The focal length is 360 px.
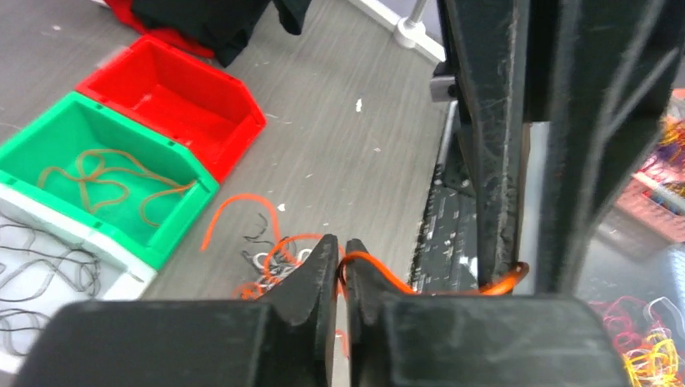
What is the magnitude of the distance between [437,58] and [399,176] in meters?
0.293

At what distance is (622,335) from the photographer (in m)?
0.521

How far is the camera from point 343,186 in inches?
20.61

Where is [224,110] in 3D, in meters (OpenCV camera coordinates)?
(-0.166, -0.117, 0.508)

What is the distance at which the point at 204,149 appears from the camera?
0.492 metres

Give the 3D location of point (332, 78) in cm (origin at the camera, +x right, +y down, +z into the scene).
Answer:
(-1.8, -19.7, 62.0)

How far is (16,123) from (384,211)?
0.481m

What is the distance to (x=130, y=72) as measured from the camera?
17.91 inches

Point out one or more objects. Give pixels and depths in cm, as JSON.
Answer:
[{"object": "white bin", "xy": [43, 271], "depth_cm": 37.4}, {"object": "green bin", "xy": [101, 162], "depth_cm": 43.9}, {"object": "red bin", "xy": [172, 96], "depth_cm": 51.6}]

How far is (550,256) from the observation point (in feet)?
0.291

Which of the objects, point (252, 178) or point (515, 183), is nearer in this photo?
point (515, 183)

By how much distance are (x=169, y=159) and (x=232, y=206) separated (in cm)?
9.5

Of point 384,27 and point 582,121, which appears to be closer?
point 582,121

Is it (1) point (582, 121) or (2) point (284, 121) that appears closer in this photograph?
(1) point (582, 121)

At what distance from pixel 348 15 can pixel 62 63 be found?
1.596 ft

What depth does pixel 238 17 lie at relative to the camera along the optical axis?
0.525m

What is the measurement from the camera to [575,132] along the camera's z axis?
0.271ft

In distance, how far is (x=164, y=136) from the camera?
40.1 centimetres
